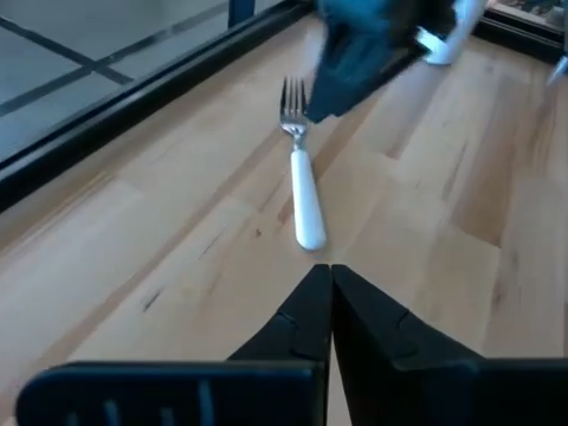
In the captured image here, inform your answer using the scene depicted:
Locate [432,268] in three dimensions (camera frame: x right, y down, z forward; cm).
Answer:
(9.6, 3.5, 24.3)

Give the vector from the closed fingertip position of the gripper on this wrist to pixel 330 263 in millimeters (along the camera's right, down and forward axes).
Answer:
(15, 11, 127)

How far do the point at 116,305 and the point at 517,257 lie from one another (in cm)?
25.6

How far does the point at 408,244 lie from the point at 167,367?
238 millimetres

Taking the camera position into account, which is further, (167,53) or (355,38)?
(167,53)

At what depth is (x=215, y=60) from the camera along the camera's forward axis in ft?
1.168

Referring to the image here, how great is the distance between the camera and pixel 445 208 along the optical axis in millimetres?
281

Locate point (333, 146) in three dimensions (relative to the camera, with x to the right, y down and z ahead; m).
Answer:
(0.040, -0.054, 0.312)

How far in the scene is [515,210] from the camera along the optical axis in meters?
0.290

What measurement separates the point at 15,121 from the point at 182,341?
1845 mm

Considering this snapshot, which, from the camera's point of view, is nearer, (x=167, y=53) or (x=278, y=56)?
(x=278, y=56)

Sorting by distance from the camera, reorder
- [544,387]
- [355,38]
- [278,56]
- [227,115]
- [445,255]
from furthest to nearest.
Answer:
1. [278,56]
2. [227,115]
3. [445,255]
4. [355,38]
5. [544,387]

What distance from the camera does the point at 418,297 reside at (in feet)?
0.742

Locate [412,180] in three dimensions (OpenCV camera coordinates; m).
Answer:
(0.101, -0.025, 0.298)

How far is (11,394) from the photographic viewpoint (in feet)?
0.551

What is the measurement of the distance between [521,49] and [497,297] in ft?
1.398

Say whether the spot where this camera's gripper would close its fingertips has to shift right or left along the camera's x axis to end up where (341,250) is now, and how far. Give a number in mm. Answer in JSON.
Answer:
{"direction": "right", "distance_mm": 23}

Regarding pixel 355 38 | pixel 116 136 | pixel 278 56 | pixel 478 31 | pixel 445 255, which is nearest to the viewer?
pixel 355 38

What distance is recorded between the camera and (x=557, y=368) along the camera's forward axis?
1.33 inches

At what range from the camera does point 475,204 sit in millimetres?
288

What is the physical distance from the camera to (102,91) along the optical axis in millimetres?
1850

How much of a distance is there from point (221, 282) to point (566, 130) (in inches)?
15.15

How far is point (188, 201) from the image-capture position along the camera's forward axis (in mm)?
254

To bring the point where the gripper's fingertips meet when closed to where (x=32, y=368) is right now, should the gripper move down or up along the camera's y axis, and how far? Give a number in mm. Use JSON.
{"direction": "down", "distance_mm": 51}

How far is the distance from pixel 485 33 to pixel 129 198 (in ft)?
1.696

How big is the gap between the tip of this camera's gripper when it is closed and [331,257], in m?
0.131
